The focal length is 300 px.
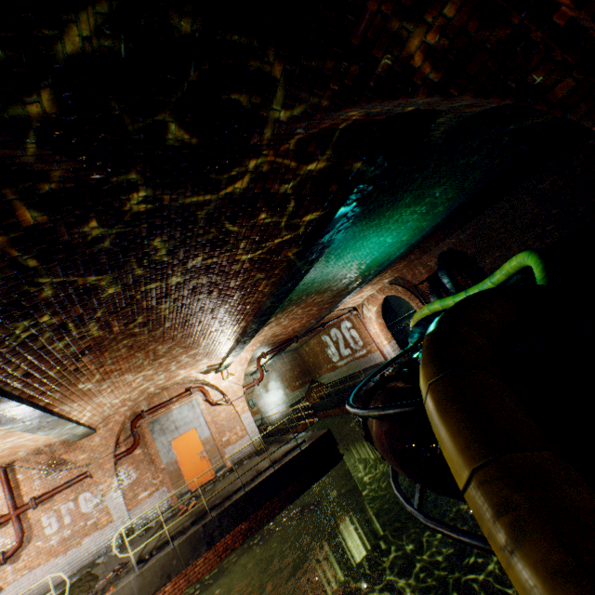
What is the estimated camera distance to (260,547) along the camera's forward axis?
32.4ft

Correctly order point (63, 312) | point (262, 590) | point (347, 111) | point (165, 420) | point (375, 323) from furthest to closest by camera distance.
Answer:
point (375, 323), point (165, 420), point (262, 590), point (63, 312), point (347, 111)

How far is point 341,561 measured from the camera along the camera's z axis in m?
10.6

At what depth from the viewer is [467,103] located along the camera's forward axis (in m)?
2.90

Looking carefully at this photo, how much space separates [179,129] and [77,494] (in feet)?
43.5

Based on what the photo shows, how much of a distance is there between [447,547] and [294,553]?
17.6 feet

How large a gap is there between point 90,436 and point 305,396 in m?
17.5

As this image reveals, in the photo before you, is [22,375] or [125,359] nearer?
[22,375]

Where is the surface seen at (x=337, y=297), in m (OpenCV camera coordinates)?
(1.66, -0.02, 12.22)

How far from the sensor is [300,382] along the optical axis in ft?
85.4

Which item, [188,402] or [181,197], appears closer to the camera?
[181,197]

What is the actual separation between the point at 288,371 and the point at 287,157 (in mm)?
24218

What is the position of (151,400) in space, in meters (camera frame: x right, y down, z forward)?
(-6.11, 4.29, 12.42)

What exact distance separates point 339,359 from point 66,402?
18.1 meters

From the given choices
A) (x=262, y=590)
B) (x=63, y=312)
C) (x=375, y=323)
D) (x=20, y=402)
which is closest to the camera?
(x=63, y=312)

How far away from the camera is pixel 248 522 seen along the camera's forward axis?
396 inches

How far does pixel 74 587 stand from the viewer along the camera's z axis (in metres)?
9.10

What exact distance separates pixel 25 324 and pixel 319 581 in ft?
39.8

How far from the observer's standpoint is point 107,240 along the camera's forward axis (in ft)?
10.1

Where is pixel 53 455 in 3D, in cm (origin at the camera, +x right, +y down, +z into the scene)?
(-803, 519, 979)

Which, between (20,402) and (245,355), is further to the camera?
(245,355)

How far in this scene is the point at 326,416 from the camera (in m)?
22.0

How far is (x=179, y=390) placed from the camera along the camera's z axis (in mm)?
13008
